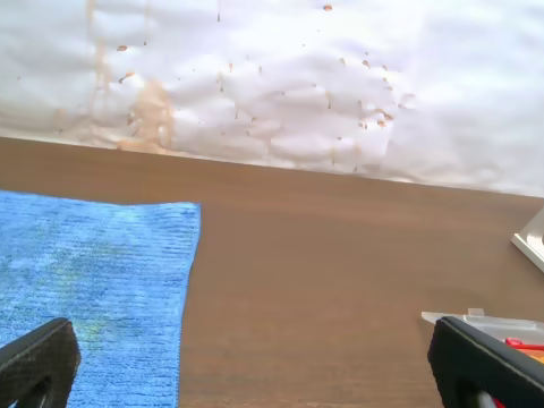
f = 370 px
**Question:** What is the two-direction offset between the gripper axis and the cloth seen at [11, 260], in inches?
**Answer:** 9.4 inches to the left, 5.1 inches down

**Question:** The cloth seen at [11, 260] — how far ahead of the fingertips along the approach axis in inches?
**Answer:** Approximately 8.0 inches

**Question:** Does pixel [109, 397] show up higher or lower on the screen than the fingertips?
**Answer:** Lower

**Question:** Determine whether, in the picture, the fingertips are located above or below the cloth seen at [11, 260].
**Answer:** Below

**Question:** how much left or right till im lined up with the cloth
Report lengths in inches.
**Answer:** 9.4 inches to the left

